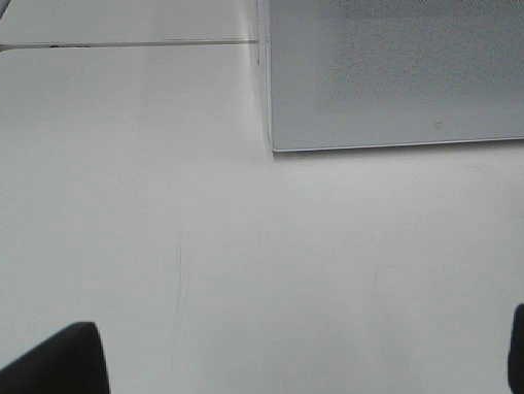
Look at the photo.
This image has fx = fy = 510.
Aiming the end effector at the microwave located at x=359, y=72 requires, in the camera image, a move up.
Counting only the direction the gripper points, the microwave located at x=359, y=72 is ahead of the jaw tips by 39 centimetres.
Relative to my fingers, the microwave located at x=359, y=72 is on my right.
